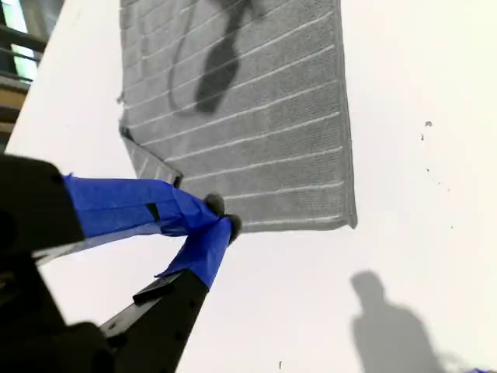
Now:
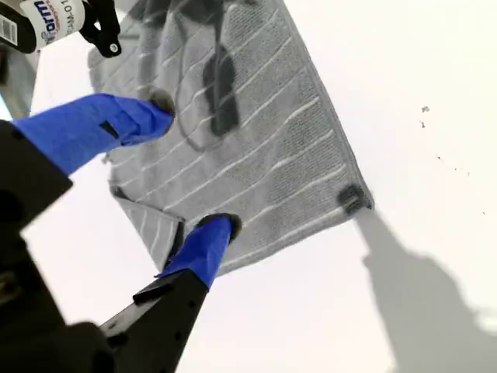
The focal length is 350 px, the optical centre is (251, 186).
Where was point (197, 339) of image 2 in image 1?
hidden
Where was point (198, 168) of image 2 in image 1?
[209, 131]
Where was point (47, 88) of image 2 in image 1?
[75, 13]
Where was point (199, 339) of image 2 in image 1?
hidden
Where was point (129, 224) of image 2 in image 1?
[130, 166]
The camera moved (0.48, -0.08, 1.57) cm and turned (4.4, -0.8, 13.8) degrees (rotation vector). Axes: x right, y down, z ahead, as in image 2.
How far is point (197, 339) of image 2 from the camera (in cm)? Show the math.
In image 1: hidden, so can't triangulate
Estimated depth ≈ 34.2 cm
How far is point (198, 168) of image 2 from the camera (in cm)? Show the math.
In image 1: (209, 131)
Lens distortion: small
Corrected for the turn = (209, 131) rotated by (-4.4, 0.8, -13.8) degrees = (206, 169)
Shift in x = 206 - 198 = 8 px, too small to triangulate
Estimated depth ≈ 33.4 cm
